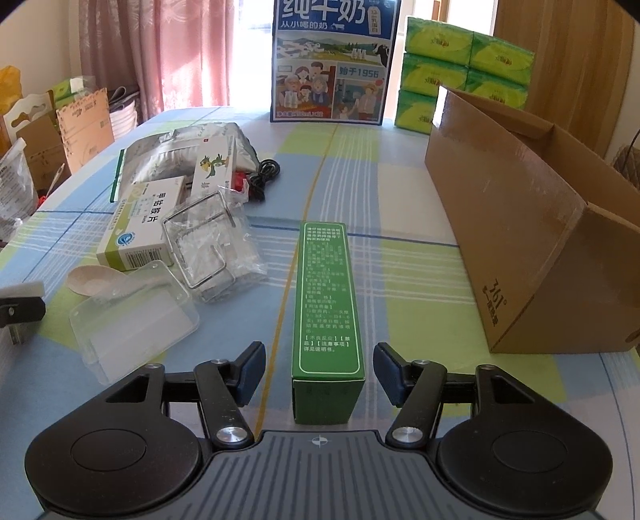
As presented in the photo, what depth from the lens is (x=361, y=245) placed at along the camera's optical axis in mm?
271

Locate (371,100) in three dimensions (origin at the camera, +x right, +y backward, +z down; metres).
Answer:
(0.103, -0.503, -0.341)

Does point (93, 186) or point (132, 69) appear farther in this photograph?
point (132, 69)

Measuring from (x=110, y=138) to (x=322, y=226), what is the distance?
1.421m

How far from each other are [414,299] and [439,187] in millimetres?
197

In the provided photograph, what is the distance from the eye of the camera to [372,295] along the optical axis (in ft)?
0.750

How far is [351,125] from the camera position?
526mm

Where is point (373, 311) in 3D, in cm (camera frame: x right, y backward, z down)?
(4.0, -21.7, 2.5)

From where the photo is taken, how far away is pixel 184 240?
0.212 m

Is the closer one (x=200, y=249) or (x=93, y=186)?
(x=200, y=249)

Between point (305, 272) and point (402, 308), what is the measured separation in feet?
0.349

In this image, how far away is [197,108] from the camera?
596 mm

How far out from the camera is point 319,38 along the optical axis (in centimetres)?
40.3

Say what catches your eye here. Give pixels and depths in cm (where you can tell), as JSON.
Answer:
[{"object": "clear lidded container", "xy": [132, 320]}, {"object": "milk carton box", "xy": [332, 60], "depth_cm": 43.8}, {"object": "long green medicine box", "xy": [326, 296], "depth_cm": 13.3}, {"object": "wire-framed clear pack", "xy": [212, 248]}, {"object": "white spoon", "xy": [92, 282], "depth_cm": 19.8}, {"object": "open cardboard box", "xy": [520, 240], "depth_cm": 16.4}]

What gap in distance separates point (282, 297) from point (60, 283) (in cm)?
22.2

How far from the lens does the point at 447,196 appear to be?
0.318 metres

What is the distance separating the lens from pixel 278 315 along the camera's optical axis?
20.8 cm

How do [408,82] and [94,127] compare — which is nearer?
[408,82]
